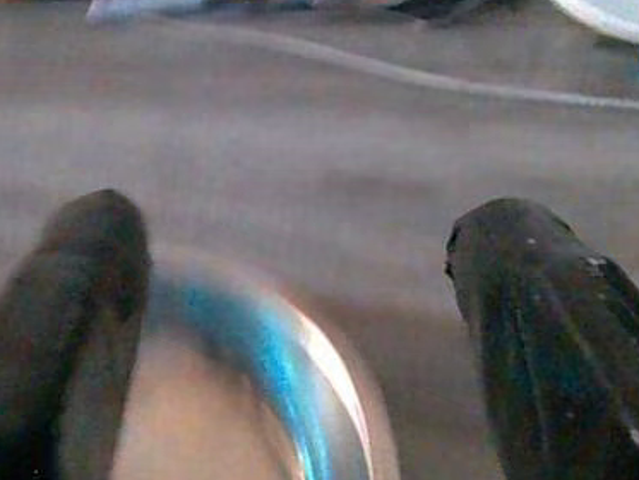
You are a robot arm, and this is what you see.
Please identify which of the spot at pixel (x=235, y=304) and the spot at pixel (x=370, y=122) is nearest the camera.
The spot at pixel (x=235, y=304).
Between the spot at pixel (x=362, y=434) and the spot at pixel (x=290, y=23), how much farther out is the latter in millimeters? Roughly is fine.
243 millimetres.
the spot at pixel (x=250, y=67) or the spot at pixel (x=617, y=294) nearer to camera
The spot at pixel (x=617, y=294).
What's the camera's distance to the spot at pixel (x=91, y=215) in millimeters? Roughly is fine.
87 millimetres.
